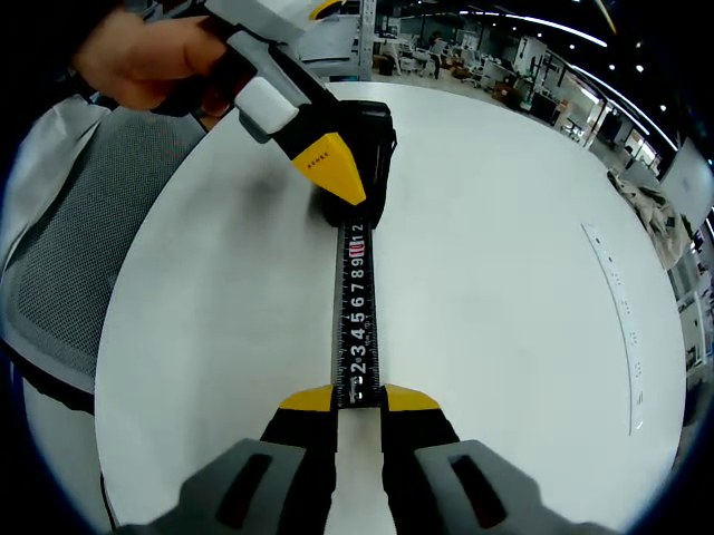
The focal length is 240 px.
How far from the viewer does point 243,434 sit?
0.11 metres

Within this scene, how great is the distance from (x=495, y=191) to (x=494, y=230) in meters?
0.07

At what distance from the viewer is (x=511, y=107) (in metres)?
2.70

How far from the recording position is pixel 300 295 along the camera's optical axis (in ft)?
0.51

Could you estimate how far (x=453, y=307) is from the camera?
15.6 cm

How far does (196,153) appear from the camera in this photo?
260 mm

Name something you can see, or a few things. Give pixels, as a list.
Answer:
- office chair (102,222)

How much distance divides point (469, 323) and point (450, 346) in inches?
0.89

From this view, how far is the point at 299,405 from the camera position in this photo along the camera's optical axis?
0.08 m

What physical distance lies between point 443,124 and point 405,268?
0.29 metres

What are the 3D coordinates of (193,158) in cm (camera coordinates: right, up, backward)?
(-24.8, 17.3, -25.2)

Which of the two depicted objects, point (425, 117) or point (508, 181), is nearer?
point (508, 181)

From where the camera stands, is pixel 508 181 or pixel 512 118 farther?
pixel 512 118

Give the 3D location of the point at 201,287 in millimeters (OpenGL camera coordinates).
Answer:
(-126, -9, -156)

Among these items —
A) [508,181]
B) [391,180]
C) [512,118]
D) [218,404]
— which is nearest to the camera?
[218,404]

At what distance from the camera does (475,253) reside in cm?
18.0

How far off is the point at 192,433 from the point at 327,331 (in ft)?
0.41

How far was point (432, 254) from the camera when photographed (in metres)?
0.18
